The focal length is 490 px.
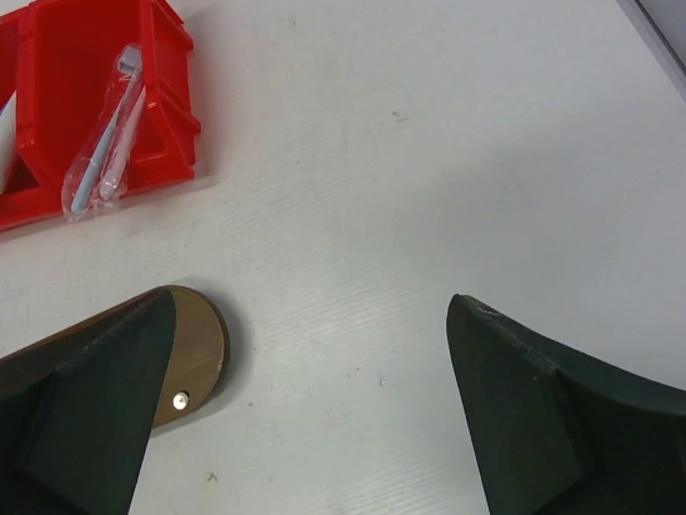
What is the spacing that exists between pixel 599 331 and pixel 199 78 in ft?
1.264

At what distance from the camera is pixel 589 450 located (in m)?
0.075

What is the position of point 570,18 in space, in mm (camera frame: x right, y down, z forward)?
(173, -183, 374)

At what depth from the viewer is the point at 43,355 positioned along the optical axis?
9.0cm

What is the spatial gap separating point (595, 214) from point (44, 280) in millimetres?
462

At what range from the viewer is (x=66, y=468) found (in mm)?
84

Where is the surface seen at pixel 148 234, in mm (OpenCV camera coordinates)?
(-171, -20, 423)

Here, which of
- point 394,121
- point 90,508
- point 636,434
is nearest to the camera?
point 636,434

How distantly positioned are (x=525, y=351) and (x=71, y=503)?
0.290 feet

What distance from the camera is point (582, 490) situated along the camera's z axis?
7.7cm

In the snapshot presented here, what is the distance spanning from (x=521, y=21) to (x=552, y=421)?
14.90 inches

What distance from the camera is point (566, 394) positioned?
0.081 m

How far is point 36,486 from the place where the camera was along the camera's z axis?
0.075 m

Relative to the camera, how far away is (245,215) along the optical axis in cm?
40.5

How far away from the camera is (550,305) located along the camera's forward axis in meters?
0.340

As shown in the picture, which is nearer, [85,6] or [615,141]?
[615,141]

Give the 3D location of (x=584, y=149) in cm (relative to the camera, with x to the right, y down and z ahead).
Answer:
(17.1, -7.7, 35.4)

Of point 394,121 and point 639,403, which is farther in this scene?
point 394,121

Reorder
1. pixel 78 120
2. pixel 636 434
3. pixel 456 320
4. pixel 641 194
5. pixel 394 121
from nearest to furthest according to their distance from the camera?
pixel 636 434, pixel 456 320, pixel 641 194, pixel 394 121, pixel 78 120

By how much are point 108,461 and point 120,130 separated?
1.176ft

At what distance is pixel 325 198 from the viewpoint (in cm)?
39.1

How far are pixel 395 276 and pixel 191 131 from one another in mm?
214

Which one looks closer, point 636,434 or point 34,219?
point 636,434
